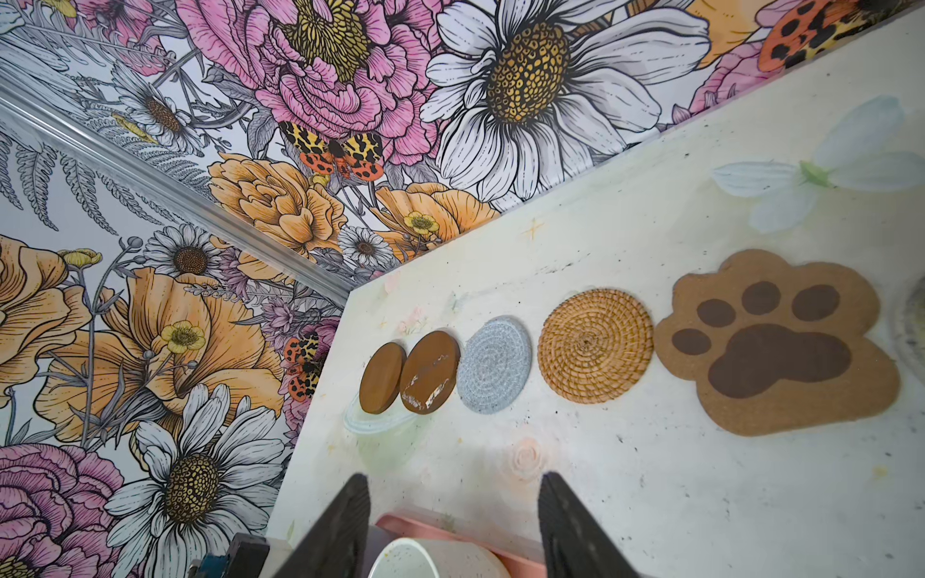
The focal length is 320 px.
**Farther one, the plain white cup or the brown disc seen at (429, 374)?**
The brown disc.

**Farther one, the brown paw-shaped coaster seen at (766, 326) or the pale woven round seen at (595, 338)?**
The pale woven round.

**How far should the jaws open to grab the pale woven round seen at (595, 338)?**
About 0.103 metres.

